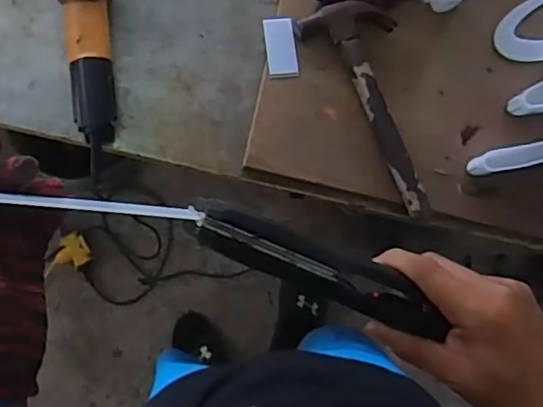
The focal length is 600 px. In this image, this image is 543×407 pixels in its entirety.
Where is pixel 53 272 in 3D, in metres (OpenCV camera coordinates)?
(-0.518, 0.161, 1.370)

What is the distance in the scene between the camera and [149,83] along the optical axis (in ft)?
2.523

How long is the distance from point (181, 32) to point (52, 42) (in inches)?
6.81

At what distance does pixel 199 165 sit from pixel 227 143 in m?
0.048

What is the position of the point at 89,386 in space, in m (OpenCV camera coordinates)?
(-0.432, 0.424, 1.397)

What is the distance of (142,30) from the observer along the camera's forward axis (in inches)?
30.41

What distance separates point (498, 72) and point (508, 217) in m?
0.189

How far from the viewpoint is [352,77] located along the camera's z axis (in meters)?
0.773

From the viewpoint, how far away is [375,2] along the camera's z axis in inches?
31.27

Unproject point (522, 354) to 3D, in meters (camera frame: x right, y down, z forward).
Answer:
(0.154, 0.093, 0.421)

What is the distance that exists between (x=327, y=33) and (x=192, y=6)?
0.185 metres

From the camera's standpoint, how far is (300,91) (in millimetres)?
786

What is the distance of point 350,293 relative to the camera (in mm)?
454

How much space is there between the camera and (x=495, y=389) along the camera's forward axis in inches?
17.14

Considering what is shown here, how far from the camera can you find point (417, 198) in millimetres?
763

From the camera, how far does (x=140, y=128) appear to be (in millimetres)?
755
